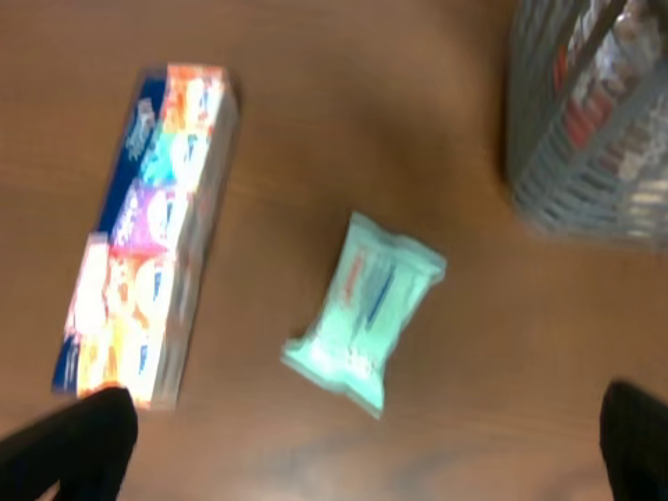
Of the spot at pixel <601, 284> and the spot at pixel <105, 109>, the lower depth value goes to the spot at pixel <601, 284>.
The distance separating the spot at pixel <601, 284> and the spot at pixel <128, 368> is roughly 37.7 cm.
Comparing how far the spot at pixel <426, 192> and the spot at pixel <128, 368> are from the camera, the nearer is the spot at pixel <128, 368>.
